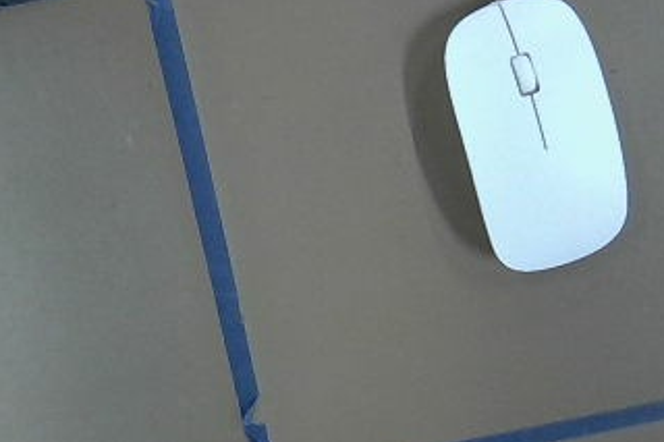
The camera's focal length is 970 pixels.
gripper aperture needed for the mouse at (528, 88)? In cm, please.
5.7 centimeters
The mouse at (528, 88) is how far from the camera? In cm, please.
34.6 centimeters
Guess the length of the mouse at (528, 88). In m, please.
0.103 meters
